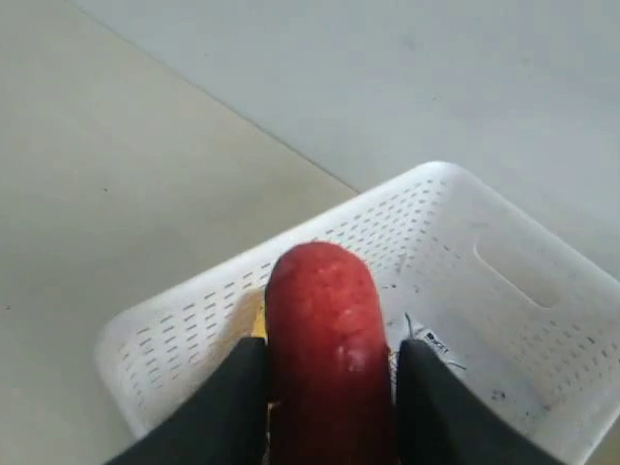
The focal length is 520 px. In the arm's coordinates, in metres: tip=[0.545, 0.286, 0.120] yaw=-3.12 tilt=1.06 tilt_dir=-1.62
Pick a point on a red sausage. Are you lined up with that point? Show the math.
Red sausage: at (330, 337)
Spot straight below the gripper: (336, 377)
Error right in the picture ≈ -0.005 m
Error up in the picture ≈ -0.003 m
Picture right, in the arm's axes = (cos(yaw), sin(yaw)) = (cos(-3.12), sin(-3.12)) = (-1.000, -0.022)
Picture up, in the arm's axes = (-sin(yaw), cos(yaw)) = (0.022, -1.000)
Move = error right * picture right + error up * picture up = -0.005 * (-1.000, -0.022) + (-0.003) * (0.022, -1.000) = (0.005, 0.003) m
Target = tip + move = (0.545, 0.286) + (0.005, 0.003) = (0.550, 0.289) m
Length of the move = sqrt(0.005^2 + 0.003^2) = 0.006 m
Lined up (within 0.02 m)? 0.006 < 0.02, so yes
